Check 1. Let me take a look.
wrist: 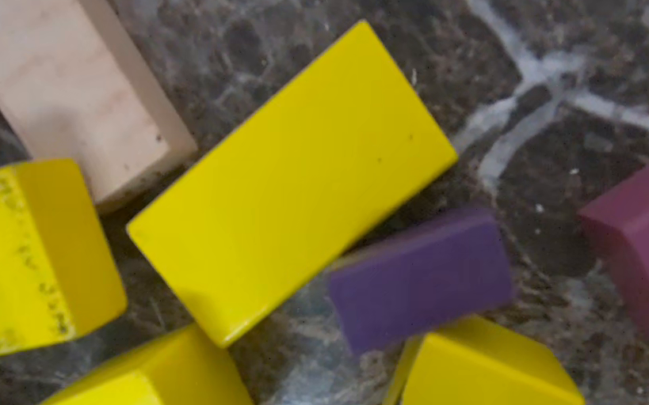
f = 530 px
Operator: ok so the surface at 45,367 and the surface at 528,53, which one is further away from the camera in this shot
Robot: Farther: the surface at 45,367
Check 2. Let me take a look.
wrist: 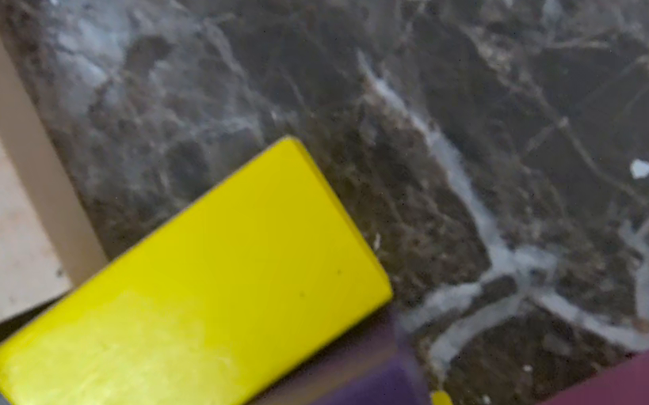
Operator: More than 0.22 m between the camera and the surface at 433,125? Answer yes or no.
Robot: no
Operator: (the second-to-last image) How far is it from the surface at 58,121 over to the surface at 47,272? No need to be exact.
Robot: Straight line: 0.03 m.
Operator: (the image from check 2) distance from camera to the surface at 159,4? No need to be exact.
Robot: Maybe 0.10 m.
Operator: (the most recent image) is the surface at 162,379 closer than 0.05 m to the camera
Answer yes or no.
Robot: no
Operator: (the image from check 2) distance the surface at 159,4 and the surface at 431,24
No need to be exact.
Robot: Somewhere around 0.05 m.
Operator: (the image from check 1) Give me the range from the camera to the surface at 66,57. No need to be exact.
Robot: About 0.11 m.
